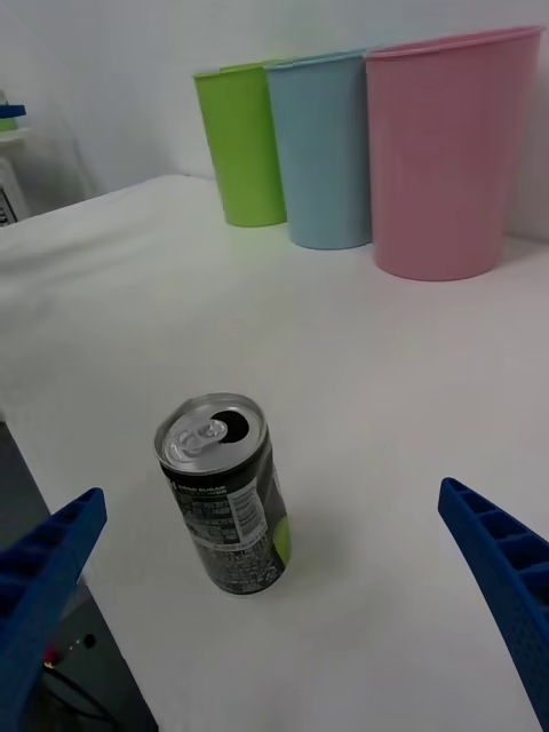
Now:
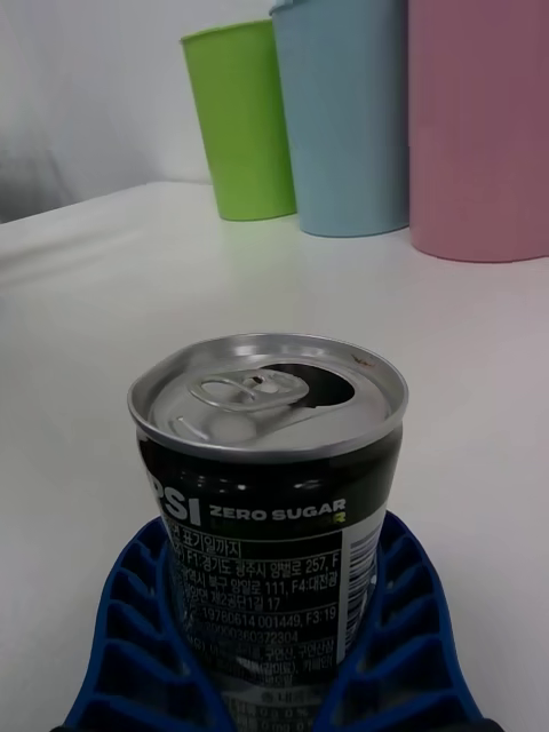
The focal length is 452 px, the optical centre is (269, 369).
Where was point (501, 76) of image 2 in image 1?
[427, 149]
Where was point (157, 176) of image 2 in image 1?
[171, 169]
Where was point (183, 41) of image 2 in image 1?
[195, 78]
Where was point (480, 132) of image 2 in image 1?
[415, 186]
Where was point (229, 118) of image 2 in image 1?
[232, 143]
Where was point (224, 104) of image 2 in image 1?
[228, 131]
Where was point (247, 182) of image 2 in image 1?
[247, 195]
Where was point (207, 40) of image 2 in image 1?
[215, 80]
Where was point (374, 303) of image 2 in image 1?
[331, 313]
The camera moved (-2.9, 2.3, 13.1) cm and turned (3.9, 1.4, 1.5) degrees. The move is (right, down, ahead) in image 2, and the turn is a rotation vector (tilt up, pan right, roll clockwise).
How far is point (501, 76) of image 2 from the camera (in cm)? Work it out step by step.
Match in image 1: (427, 149)
Lens distortion: too large to triangulate
Depth ≈ 31.8 cm
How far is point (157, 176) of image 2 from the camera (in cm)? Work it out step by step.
Match in image 1: (171, 169)
Lens distortion: small
Corrected for the turn = (171, 169) rotated by (-3.9, -1.4, -1.5) degrees = (157, 206)
Shift in y = 206 − 176 = 30 px
Pixels from centre = 206 − 369 = -163 px
Depth = (focal length × move down − pixels from centre × move ahead) ÷ shift = (452 × 2.3 − (-163) × 13.1) ÷ 30 = (1039.6 − (-2135.3)) ÷ 30 = 3174.9 ÷ 30 = 105.8 cm
